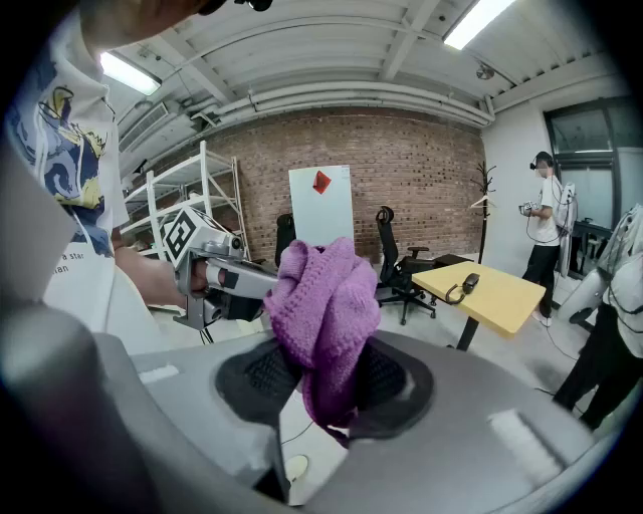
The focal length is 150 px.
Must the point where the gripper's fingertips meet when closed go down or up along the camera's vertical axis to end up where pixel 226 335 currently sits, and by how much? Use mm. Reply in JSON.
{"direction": "down", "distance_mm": 834}

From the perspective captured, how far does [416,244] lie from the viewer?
198.7 centimetres

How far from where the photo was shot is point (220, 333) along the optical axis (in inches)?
54.62

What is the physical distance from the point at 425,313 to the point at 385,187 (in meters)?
1.598

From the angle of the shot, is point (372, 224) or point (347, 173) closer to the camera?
point (347, 173)

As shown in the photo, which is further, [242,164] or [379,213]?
[242,164]

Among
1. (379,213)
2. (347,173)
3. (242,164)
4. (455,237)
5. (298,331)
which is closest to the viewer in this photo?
(298,331)

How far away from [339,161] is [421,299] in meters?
2.018

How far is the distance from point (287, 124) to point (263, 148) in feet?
1.398

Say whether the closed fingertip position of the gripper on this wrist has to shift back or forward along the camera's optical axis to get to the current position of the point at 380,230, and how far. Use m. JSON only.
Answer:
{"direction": "forward", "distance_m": 1.221}

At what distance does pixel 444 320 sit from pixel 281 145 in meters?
2.763

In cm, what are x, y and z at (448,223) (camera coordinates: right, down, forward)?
(183.3, -48.1, 189.5)

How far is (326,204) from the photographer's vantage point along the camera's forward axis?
4.091ft

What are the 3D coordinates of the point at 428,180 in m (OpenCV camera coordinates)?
(1.397, -1.035, 1.727)

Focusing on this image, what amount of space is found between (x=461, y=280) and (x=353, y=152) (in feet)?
5.828

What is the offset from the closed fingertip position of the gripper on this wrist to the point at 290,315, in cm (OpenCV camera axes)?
(-1.2, -2.0, -2.9)

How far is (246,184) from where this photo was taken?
172.5cm

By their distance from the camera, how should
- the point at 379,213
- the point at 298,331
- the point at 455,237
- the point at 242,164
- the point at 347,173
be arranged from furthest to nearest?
the point at 455,237, the point at 242,164, the point at 379,213, the point at 347,173, the point at 298,331

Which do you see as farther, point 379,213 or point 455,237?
point 455,237

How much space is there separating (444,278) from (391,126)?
1.989 m

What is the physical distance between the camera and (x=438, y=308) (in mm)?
1474

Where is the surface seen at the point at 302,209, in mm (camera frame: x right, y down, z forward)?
(-205, -393, 1249)

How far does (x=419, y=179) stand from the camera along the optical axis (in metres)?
1.728

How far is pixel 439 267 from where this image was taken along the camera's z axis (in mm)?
1569

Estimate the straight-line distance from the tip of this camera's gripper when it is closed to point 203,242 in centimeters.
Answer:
18.9

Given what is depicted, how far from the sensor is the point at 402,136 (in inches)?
61.62

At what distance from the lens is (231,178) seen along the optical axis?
1.661 m
